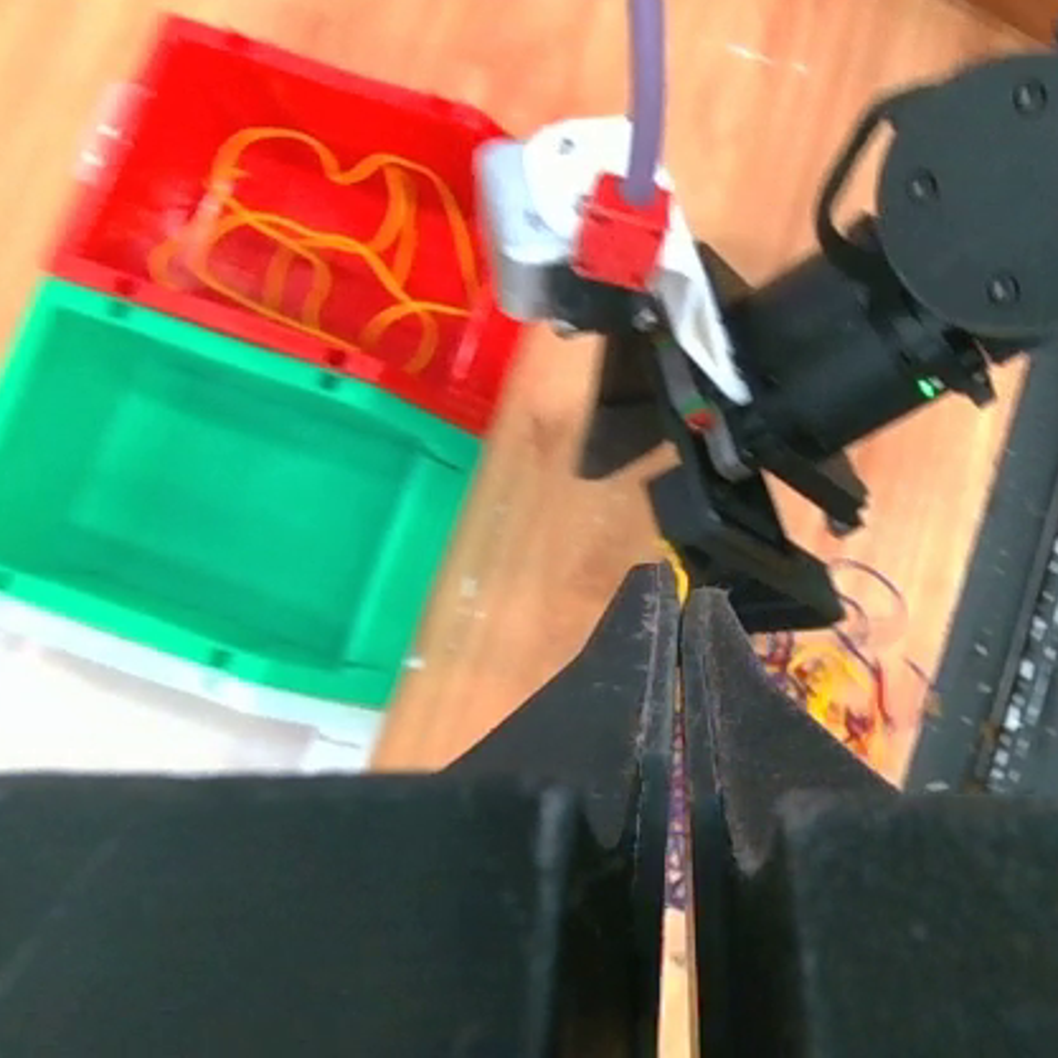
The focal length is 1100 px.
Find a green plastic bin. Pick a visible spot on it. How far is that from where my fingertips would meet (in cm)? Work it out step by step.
Where the fingertips would meet: pixel (678, 597), depth ≈ 14.9 cm
Green plastic bin: pixel (204, 498), depth ≈ 49.3 cm
Forward = object depth − fingertip depth = 49.3 − 14.9 = 34.4 cm
Right of the fingertips ≈ -21.6 cm
Down from the fingertips ≈ -0.1 cm
Total distance = √(forward² + right² + down²) = √(34.4² + (-21.6)² + (-0.1)²) = 40.6 cm
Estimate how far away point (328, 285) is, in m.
0.506
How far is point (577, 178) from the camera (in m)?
0.257
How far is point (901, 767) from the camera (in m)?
0.490
